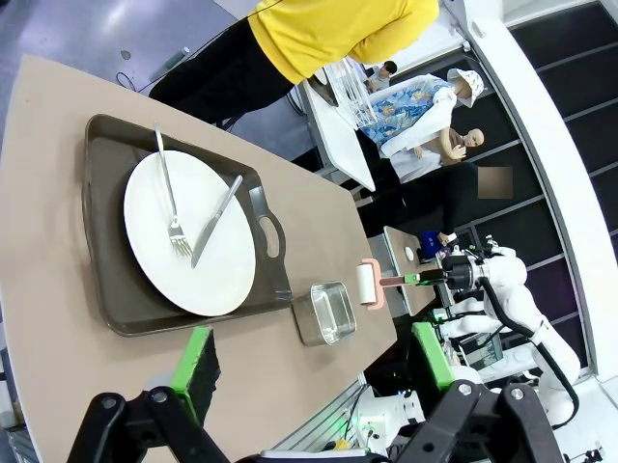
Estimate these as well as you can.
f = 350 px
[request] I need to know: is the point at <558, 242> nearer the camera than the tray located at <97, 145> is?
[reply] No
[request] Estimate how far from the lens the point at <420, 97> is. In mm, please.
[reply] 2066 mm
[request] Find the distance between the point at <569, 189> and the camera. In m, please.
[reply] 3.386 m
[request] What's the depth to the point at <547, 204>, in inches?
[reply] 146.3 in
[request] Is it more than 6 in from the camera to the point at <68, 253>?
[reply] Yes
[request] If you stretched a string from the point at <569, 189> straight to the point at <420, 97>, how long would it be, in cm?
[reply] 278.2 cm
